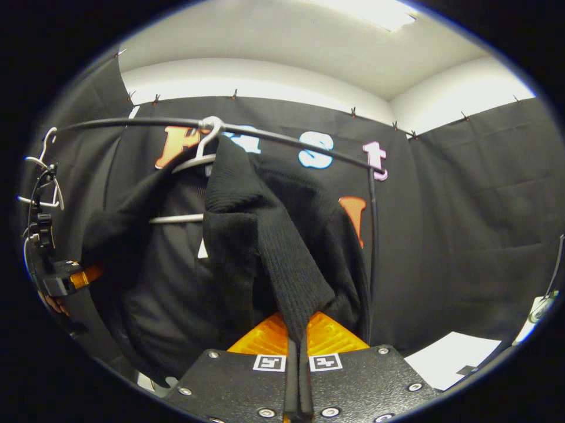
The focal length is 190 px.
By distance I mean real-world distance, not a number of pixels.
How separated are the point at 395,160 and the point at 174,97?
5.420 ft

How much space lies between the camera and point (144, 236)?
239mm

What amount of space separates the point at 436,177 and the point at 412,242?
1.802ft

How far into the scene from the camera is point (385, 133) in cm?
115.2

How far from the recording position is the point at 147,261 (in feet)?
0.734

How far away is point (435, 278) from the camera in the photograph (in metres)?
0.846

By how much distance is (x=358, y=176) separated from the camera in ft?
3.380

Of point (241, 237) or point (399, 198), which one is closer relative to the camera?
point (241, 237)

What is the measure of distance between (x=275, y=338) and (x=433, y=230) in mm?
1318

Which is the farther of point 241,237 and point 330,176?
point 330,176

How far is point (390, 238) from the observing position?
971mm

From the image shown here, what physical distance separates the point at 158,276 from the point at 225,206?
7.45 inches

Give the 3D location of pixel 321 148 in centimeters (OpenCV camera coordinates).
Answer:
(8.2, -15.5, 38.1)

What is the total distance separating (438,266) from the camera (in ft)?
2.791

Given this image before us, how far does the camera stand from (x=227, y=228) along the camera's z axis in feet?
0.445

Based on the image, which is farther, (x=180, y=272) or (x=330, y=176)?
(x=330, y=176)

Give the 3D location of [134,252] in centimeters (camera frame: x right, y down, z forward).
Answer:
(-23.2, 6.9, 21.9)
